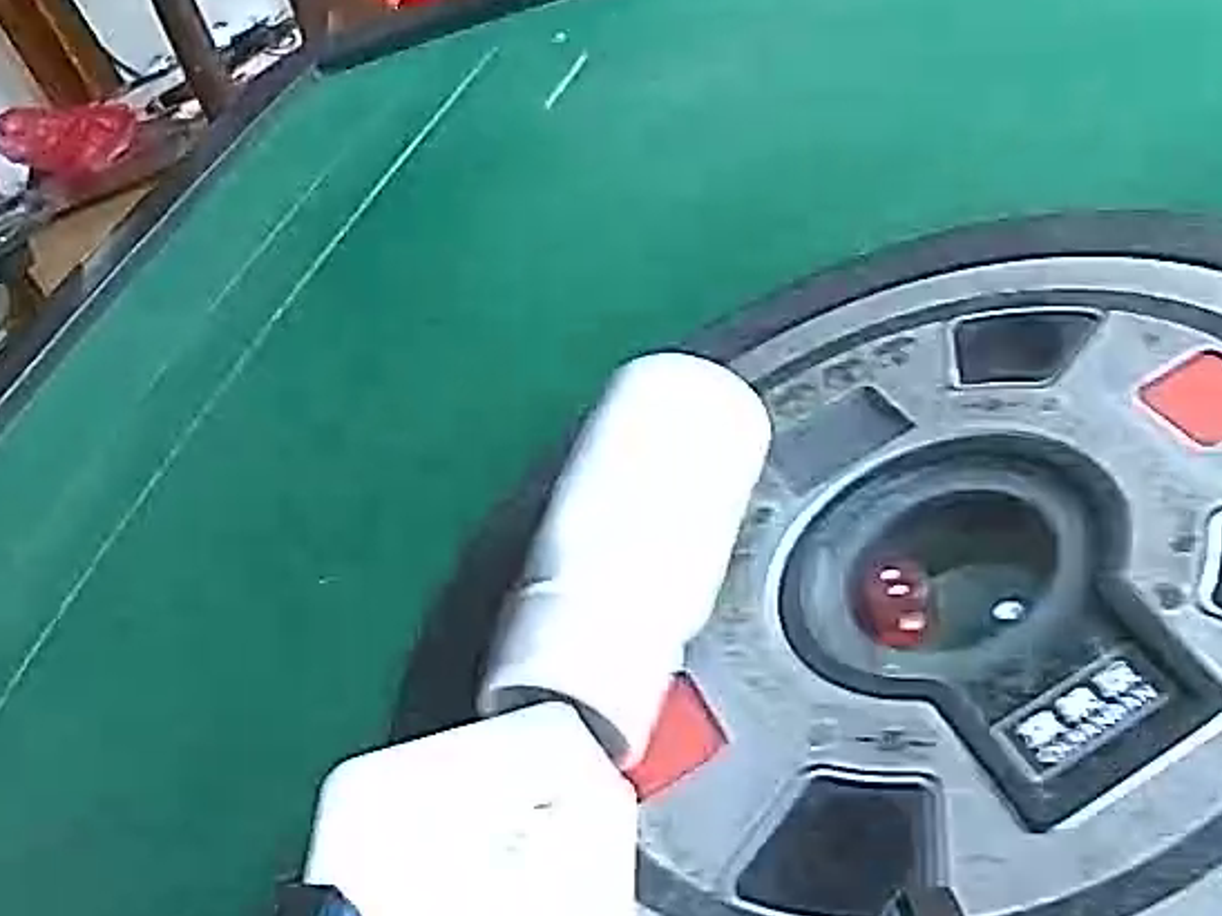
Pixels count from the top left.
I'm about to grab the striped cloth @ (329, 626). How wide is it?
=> striped cloth not visible
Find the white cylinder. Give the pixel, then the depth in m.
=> (646, 532), 0.243 metres
